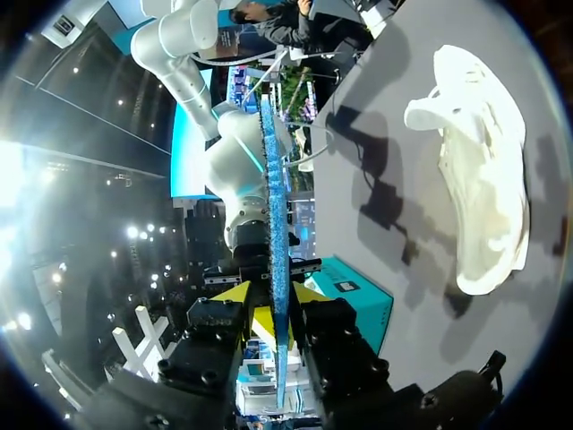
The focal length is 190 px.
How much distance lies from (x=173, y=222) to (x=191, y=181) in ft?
12.608

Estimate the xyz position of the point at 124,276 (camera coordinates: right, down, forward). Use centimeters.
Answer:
(-387.9, 154.0, 334.2)

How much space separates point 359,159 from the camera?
0.477 metres

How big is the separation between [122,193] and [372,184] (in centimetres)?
499.5

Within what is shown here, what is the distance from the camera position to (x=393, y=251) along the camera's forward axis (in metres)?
0.349

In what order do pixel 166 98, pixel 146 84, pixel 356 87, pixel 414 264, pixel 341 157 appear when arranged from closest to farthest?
pixel 414 264
pixel 356 87
pixel 341 157
pixel 146 84
pixel 166 98

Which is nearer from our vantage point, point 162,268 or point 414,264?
point 414,264

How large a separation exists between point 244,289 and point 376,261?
41.2 centimetres

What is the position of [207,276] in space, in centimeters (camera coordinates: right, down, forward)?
(-7.9, 6.6, 18.5)

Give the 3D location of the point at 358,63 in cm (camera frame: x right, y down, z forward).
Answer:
(21.8, -42.3, 37.0)

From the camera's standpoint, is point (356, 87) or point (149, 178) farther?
point (149, 178)

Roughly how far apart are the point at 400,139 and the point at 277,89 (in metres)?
2.576

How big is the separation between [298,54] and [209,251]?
564.0cm

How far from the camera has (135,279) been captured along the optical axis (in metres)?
3.699

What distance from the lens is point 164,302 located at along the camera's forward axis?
468.0 cm

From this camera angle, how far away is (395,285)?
0.333m

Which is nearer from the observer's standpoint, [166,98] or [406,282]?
[406,282]

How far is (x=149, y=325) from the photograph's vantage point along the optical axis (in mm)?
3477

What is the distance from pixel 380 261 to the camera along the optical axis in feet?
1.309

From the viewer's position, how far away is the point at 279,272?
8.0 cm

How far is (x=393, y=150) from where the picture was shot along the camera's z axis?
328 millimetres

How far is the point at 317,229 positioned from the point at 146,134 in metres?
5.220

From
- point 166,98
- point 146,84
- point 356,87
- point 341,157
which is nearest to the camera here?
point 356,87
